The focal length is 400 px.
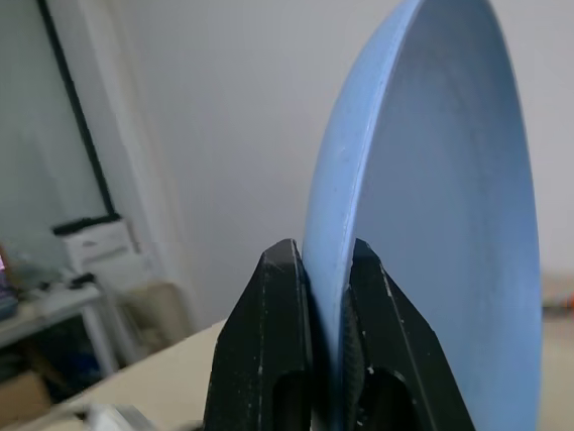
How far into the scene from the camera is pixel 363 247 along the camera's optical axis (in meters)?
0.079

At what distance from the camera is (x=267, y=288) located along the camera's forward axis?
6.8cm

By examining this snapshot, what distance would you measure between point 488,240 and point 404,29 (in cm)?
14.8

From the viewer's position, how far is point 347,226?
0.223 ft

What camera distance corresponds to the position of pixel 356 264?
0.073 m

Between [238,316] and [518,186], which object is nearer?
[238,316]

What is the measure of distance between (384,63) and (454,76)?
9.3 cm

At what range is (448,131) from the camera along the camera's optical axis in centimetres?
16.5

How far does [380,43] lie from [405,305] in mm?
53

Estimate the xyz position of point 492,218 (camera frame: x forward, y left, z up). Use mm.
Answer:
(196, -100, -2)

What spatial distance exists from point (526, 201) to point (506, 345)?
71 mm

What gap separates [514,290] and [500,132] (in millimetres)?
78

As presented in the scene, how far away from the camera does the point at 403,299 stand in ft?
0.224

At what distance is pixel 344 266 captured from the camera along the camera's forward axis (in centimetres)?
6.8

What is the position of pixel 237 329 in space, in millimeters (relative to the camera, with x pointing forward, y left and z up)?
(63, 8, -18)

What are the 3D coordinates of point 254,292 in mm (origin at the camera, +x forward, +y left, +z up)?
(69, 6, -13)

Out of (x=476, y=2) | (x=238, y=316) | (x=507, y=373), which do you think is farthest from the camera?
(x=507, y=373)

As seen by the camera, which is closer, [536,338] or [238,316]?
[238,316]

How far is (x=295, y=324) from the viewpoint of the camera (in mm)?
62

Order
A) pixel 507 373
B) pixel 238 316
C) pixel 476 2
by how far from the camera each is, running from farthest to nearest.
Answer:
pixel 507 373 > pixel 476 2 > pixel 238 316

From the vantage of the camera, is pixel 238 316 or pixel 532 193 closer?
pixel 238 316

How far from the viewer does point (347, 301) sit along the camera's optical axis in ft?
0.220

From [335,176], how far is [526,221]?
168 millimetres
